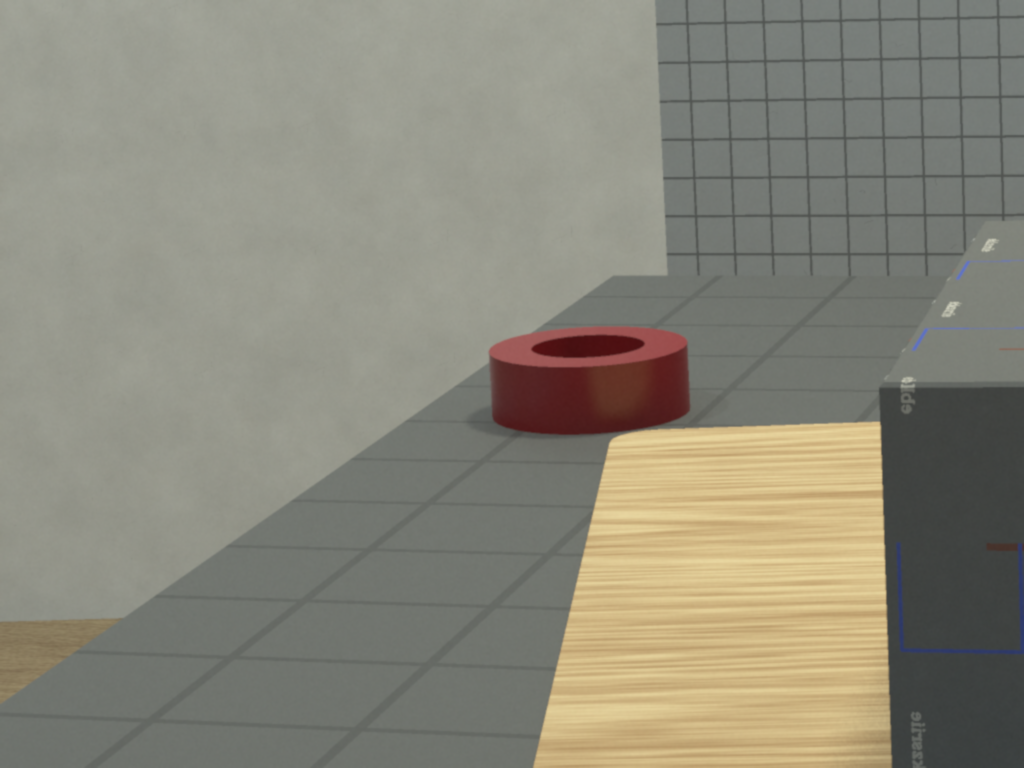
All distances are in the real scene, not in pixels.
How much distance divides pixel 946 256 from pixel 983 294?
1.986 feet

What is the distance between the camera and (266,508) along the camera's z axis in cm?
316.7

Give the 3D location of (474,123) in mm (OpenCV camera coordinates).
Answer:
(-33, -226, 3078)

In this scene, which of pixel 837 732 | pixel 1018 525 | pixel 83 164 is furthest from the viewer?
pixel 83 164

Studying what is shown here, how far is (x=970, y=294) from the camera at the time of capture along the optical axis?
2.261 feet

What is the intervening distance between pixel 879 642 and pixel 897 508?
0.456ft

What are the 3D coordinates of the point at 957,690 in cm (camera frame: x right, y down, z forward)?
(7.8, 5.4, 62.4)

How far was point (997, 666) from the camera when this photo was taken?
0.621m

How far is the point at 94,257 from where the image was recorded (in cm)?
313.2

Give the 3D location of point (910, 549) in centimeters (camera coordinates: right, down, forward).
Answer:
(7.0, 2.9, 62.0)

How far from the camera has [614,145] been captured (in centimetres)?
307.2

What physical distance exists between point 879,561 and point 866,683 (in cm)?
9.5

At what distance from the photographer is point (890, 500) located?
0.619 m

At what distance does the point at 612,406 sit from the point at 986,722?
0.356 metres

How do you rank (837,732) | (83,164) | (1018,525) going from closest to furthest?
(1018,525)
(837,732)
(83,164)

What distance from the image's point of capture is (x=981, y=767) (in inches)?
24.63

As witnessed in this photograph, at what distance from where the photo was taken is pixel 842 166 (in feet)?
4.243

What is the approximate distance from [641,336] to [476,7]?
2.077 m

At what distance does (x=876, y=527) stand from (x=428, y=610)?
0.115 meters

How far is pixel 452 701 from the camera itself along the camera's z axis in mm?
736

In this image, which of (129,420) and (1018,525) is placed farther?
(129,420)

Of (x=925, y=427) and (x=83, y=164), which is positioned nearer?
(x=925, y=427)
